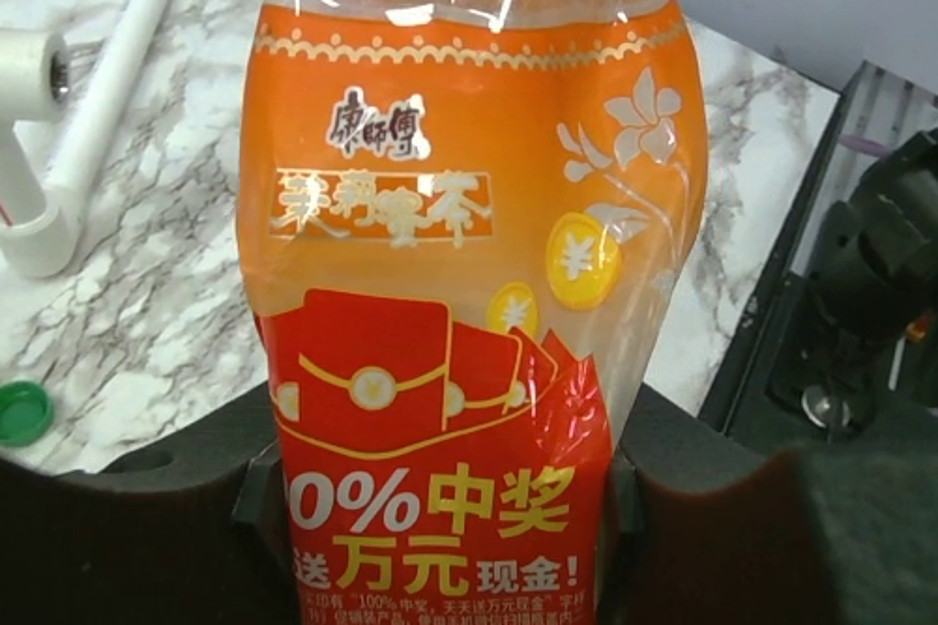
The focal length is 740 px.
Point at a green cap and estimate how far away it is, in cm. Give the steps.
Position in the image: (17, 410)
Edges: (15, 382), (15, 446)
Apparent span = 446 − 382 = 64 px
True span ≈ 3.1 cm
Depth = focal length × true span ÷ apparent span = 740 × 3.1 ÷ 64 = 35.8 cm
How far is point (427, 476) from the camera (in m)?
0.07
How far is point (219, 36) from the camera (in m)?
0.55
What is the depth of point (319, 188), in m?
0.07
